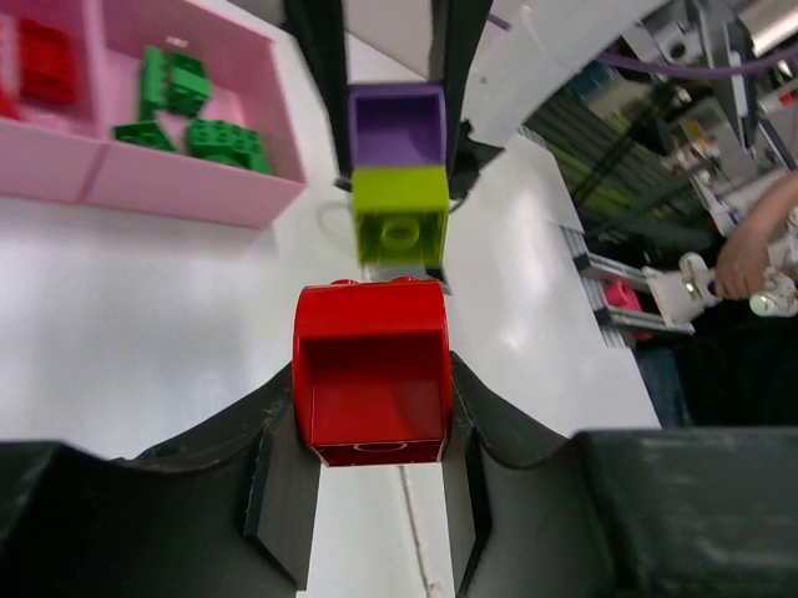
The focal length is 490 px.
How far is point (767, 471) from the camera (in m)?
0.032
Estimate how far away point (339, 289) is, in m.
0.118
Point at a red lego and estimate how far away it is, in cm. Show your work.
Location: (372, 361)
Edges: (293, 374), (450, 370)
Apparent span = sqrt((450 - 293)^2 + (374 - 370)^2) = 157 px
Real span: about 3.5 cm
Distance from the camera = focal length * real span / apparent span = 490 * 3.5 / 157 = 10.9 cm
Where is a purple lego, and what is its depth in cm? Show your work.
Location: (397, 118)
Edges: (349, 126), (445, 123)
Apparent span = sqrt((445 - 349)^2 + (126 - 123)^2) = 96 px
Real span: about 3.4 cm
Distance from the camera = focal length * real span / apparent span = 490 * 3.4 / 96 = 17.4 cm
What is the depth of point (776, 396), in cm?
92.3
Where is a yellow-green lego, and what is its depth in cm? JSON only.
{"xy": [400, 199], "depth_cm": 16.1}
